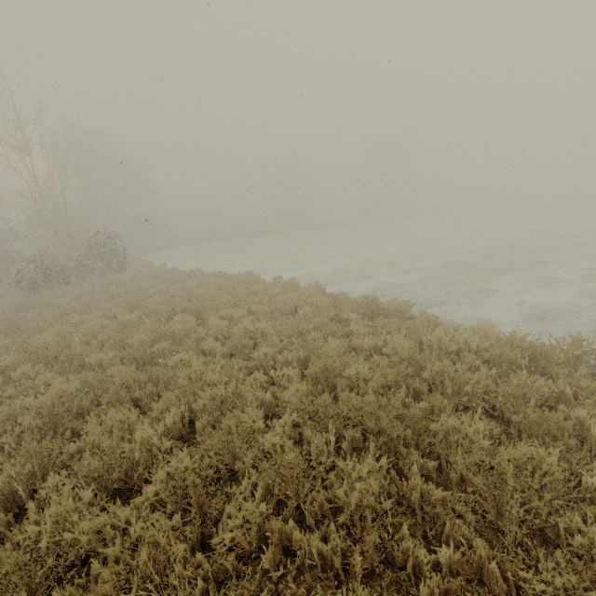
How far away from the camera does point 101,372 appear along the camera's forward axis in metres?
6.54

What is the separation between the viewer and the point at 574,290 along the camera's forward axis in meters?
9.16

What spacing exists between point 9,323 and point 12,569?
11338 mm

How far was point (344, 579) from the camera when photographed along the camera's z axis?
257 cm

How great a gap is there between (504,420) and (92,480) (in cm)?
546

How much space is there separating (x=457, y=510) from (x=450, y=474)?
362 millimetres

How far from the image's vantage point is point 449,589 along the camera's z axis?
7.68ft

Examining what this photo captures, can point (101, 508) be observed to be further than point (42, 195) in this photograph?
No

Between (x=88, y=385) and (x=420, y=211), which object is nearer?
(x=88, y=385)

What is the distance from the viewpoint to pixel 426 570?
246 cm

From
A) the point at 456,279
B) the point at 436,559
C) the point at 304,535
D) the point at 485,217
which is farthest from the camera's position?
the point at 485,217

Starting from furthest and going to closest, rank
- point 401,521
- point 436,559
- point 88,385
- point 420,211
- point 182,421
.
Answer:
point 420,211
point 88,385
point 182,421
point 401,521
point 436,559

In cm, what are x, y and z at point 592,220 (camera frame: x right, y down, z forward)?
(2417, -638, 2444)

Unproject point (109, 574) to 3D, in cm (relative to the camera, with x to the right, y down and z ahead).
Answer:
(-162, 237, 256)

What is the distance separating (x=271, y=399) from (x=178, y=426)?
4.86ft

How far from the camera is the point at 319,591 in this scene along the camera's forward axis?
2510 millimetres

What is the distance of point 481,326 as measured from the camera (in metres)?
6.18

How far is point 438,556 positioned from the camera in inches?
101

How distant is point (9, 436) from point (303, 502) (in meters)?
4.55

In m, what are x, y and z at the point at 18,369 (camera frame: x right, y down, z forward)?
(-6.20, 1.58, 6.60)

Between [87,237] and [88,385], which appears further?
[87,237]
